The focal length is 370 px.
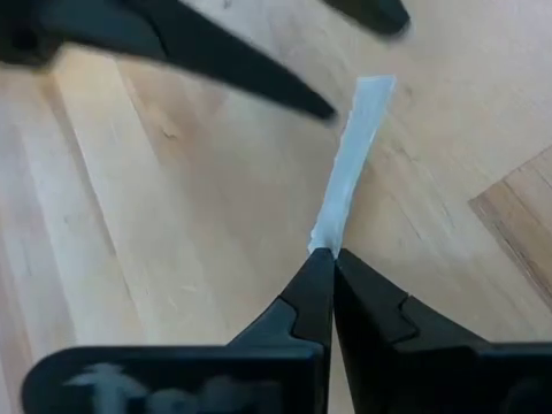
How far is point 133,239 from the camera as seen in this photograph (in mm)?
167

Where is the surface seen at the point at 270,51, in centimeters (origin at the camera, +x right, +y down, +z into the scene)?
(-0.2, -5.4, 13.2)

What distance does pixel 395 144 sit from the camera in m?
0.103

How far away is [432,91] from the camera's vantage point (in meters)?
0.098

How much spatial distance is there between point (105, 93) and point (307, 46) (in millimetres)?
114

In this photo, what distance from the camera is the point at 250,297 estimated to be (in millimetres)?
128

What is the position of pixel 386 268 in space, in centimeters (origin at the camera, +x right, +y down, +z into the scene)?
(3.1, 1.7, 10.2)

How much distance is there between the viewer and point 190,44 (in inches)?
2.85

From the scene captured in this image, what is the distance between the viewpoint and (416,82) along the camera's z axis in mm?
101

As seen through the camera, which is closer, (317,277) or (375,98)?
(317,277)

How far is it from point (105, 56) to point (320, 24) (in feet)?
0.402

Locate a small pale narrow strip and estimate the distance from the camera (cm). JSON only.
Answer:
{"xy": [351, 150], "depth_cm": 11.1}

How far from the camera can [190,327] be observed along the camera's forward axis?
143 millimetres

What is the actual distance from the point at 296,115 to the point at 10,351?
8.50 inches

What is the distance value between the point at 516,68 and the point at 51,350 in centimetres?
23.1

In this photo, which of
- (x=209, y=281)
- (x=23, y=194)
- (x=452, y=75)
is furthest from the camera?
(x=23, y=194)

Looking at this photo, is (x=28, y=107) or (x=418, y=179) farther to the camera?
(x=28, y=107)

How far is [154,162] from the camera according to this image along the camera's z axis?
0.163 metres
